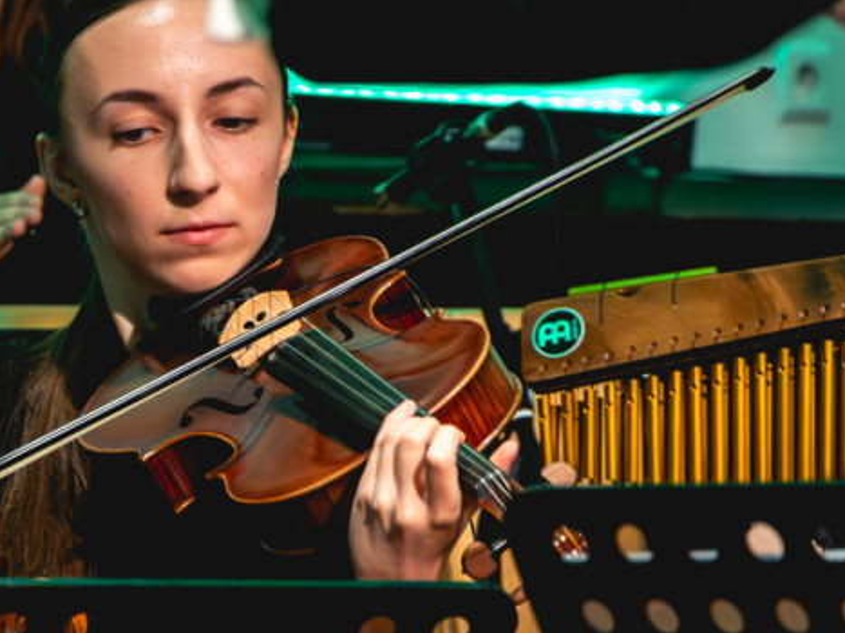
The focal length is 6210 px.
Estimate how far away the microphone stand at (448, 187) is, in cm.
493.8
